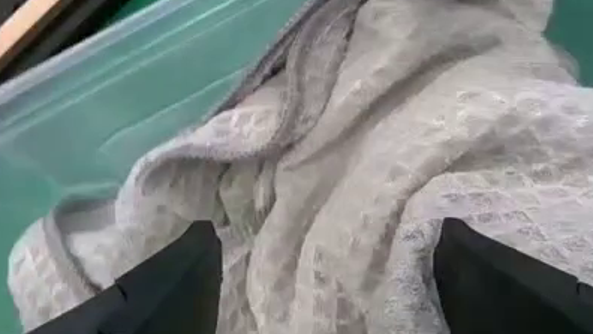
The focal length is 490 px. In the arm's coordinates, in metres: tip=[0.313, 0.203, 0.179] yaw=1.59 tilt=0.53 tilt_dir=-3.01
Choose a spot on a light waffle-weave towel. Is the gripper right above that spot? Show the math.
Light waffle-weave towel: pixel (427, 187)
Spot straight below the gripper: (325, 246)
Gap right in the picture ≈ 0.025 m
Gap up in the picture ≈ 0.014 m
Picture right, in the arm's axes = (cos(yaw), sin(yaw)) = (cos(1.59), sin(1.59)) = (-0.019, 1.000)
Picture up, in the arm's axes = (-sin(yaw), cos(yaw)) = (-1.000, -0.019)
Move = gap right · picture right + gap up · picture up = 0.025 · (-0.019, 1.000) + 0.014 · (-1.000, -0.019) = (-0.014, 0.025) m
Goal = tip + move = (0.313, 0.203) + (-0.014, 0.025) = (0.299, 0.228) m
Distance to move = √((-0.014)² + 0.025²) = 0.029 m
Lined up (within 0.02 m)? 0.029 ≥ 0.02, so no
